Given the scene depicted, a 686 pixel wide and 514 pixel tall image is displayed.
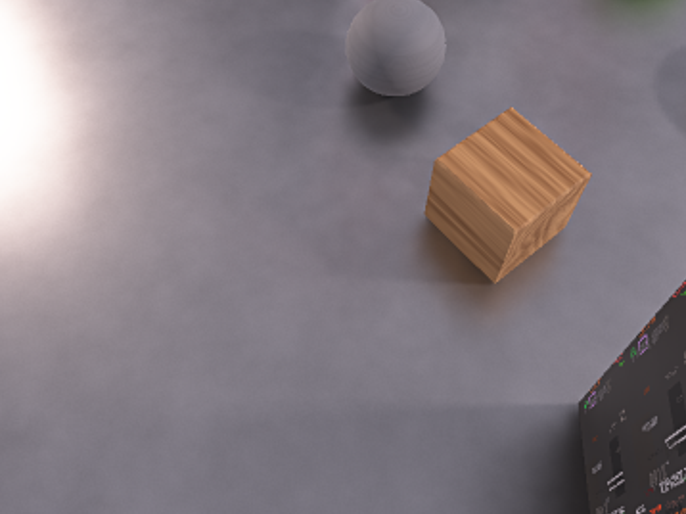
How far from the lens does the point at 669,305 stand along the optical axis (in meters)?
0.273

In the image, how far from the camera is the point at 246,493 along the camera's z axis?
1.181 ft

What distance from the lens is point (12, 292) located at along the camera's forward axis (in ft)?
1.330

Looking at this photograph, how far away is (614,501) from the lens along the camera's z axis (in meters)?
0.326
